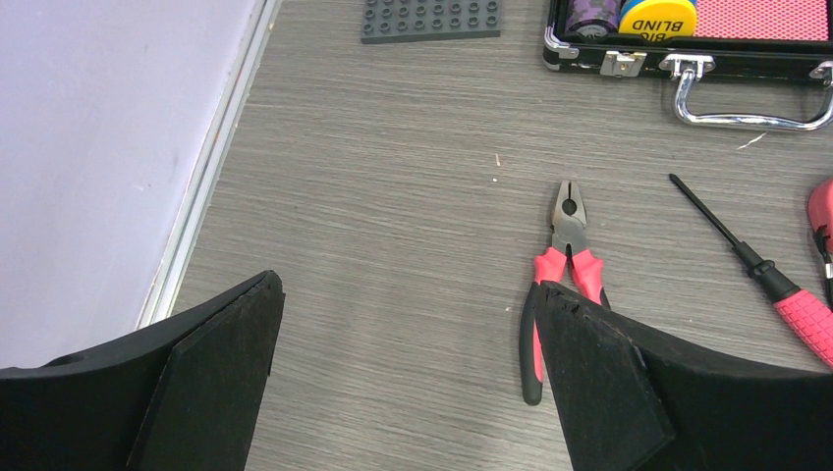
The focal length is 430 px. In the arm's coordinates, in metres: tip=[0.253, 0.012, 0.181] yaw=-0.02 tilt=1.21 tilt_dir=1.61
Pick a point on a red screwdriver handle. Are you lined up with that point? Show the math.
Red screwdriver handle: at (805, 313)
Where the gripper would land if lowered vertically: (449, 337)
Gap right in the picture ≈ 0.221 m
Gap up in the picture ≈ 0.008 m
Picture right, in the arm's axes = (cos(yaw), sin(yaw)) = (cos(-0.02), sin(-0.02)) = (1.000, -0.020)
Picture up, in the arm's axes = (-sin(yaw), cos(yaw)) = (0.020, 1.000)
Move = gap right × picture right + gap up × picture up = 0.221 × (1.000, -0.020) + 0.008 × (0.020, 1.000) = (0.221, 0.004) m
Target = tip + move = (0.253, 0.012) + (0.221, 0.004) = (0.474, 0.016) m
Distance to move = √(0.221² + 0.004²) = 0.221 m
Lined up (within 0.02 m)? 0.221 ≥ 0.02, so no
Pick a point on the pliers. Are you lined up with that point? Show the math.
Pliers: at (568, 250)
Where the gripper would land if lowered vertically: (449, 337)
Gap right in the picture ≈ 0.087 m
Gap up in the picture ≈ 0.057 m
Picture right, in the arm's axes = (cos(yaw), sin(yaw)) = (cos(-0.02), sin(-0.02)) = (1.000, -0.020)
Picture up, in the arm's axes = (-sin(yaw), cos(yaw)) = (0.020, 1.000)
Move = gap right × picture right + gap up × picture up = 0.087 × (1.000, -0.020) + 0.057 × (0.020, 1.000) = (0.088, 0.055) m
Target = tip + move = (0.253, 0.012) + (0.088, 0.055) = (0.341, 0.067) m
Distance to move = √(0.088² + 0.055²) = 0.104 m
Lined up (within 0.02 m)? 0.104 ≥ 0.02, so no
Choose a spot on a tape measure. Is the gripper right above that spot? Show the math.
Tape measure: at (660, 20)
Where the gripper would land if lowered vertically: (449, 337)
Gap right in the picture ≈ 0.162 m
Gap up in the picture ≈ 0.212 m
Picture right, in the arm's axes = (cos(yaw), sin(yaw)) = (cos(-0.02), sin(-0.02)) = (1.000, -0.020)
Picture up, in the arm's axes = (-sin(yaw), cos(yaw)) = (0.020, 1.000)
Move = gap right × picture right + gap up × picture up = 0.162 × (1.000, -0.020) + 0.212 × (0.020, 1.000) = (0.166, 0.209) m
Target = tip + move = (0.253, 0.012) + (0.166, 0.209) = (0.419, 0.221) m
Distance to move = √(0.166² + 0.209²) = 0.267 m
Lined up (within 0.02 m)? 0.267 ≥ 0.02, so no
